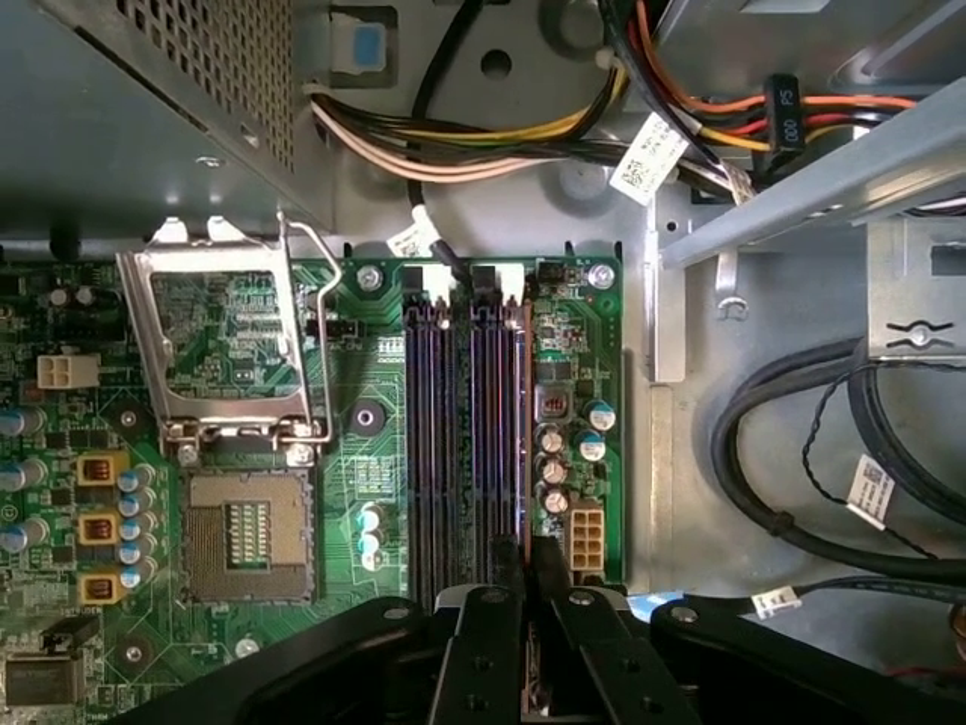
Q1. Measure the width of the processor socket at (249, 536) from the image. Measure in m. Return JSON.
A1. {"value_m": 0.040}

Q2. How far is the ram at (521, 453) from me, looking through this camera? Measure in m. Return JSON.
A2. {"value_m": 0.177}

